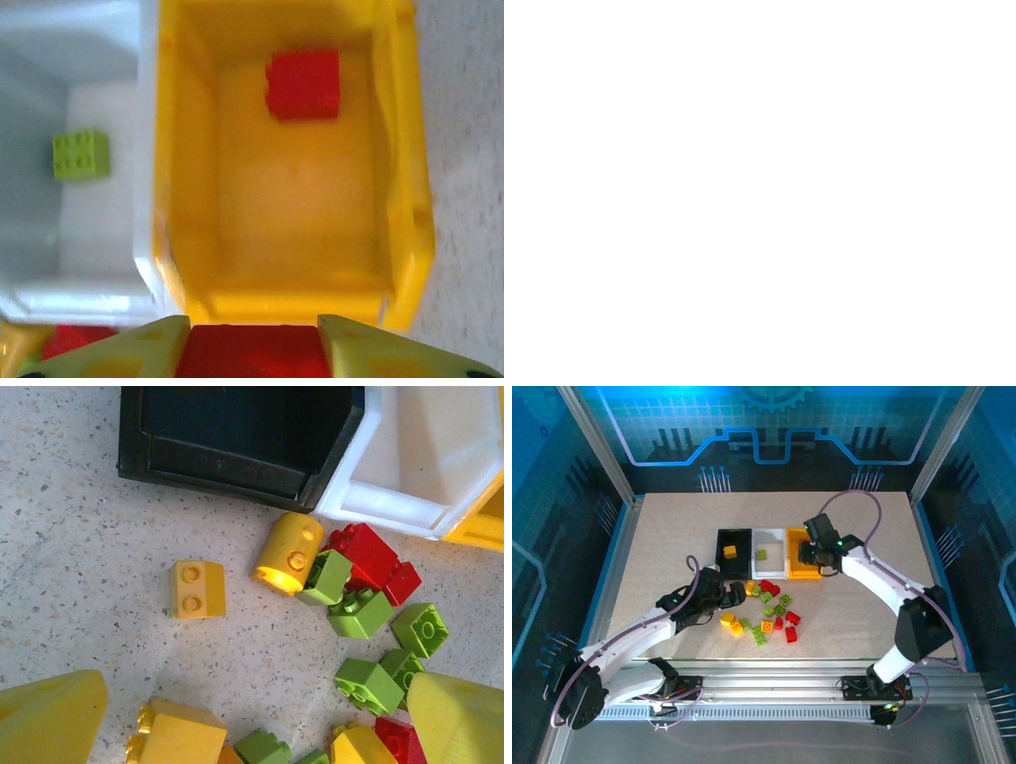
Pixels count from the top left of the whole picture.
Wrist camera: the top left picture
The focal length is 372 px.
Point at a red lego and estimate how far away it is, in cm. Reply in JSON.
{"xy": [253, 368], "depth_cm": 7.4}
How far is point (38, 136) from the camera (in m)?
0.251
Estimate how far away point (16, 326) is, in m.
0.238
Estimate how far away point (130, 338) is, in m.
0.077
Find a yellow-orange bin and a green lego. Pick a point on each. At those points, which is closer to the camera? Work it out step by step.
Yellow-orange bin: at (403, 155), depth ~ 15.7 cm
Green lego: at (82, 154), depth ~ 25.2 cm
Compare the depths: 15.7 < 25.2
Answer: yellow-orange bin
